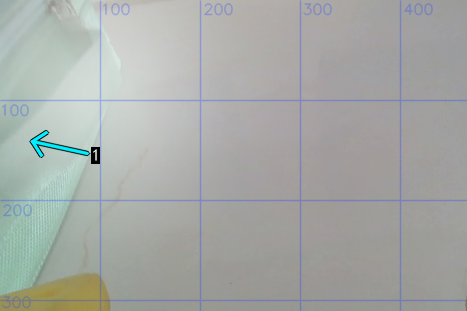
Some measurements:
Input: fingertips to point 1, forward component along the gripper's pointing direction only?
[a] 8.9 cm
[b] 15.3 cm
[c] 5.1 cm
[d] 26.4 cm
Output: [a] 8.9 cm
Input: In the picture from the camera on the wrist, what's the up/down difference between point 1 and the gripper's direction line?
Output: Up 0.4 cm.
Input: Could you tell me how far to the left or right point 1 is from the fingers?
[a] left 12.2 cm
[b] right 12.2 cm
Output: [a] left 12.2 cm
